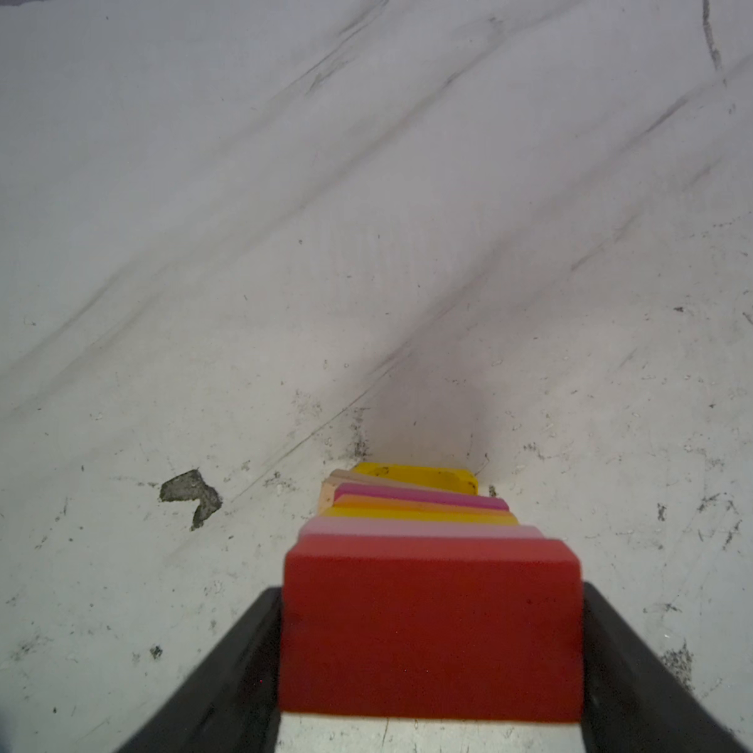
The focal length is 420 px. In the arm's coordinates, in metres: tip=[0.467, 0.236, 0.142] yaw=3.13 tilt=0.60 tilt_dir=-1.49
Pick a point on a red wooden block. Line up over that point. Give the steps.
Red wooden block: pixel (428, 629)
Spot straight below the gripper: (418, 606)
Offset right in the image ≈ 0.003 m
Offset up in the image ≈ 0.001 m
Image right, in the arm's axes = (cos(yaw), sin(yaw)) = (cos(3.13), sin(3.13)) = (-1.000, 0.012)
Image up, in the arm's axes = (-sin(yaw), cos(yaw)) = (-0.012, -1.000)
Move = offset right × image right + offset up × image up = 0.003 × (-1.000, 0.012) + 0.001 × (-0.012, -1.000) = (-0.003, -0.001) m
Target = tip + move = (0.467, 0.236) + (-0.003, -0.001) = (0.464, 0.235) m
Length of the move = √((-0.003)² + (-0.001)²) = 0.003 m
Lined up already (within 0.02 m)? 0.003 < 0.02, so yes
